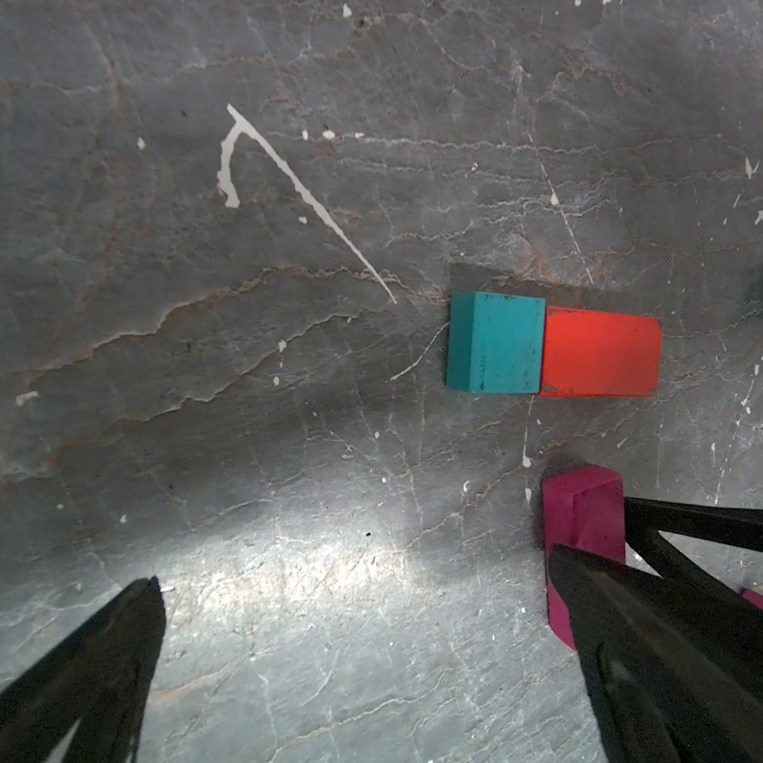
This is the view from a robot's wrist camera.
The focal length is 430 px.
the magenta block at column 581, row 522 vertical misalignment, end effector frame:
down by 3.5cm
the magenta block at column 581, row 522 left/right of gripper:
right
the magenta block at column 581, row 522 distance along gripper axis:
5.7cm
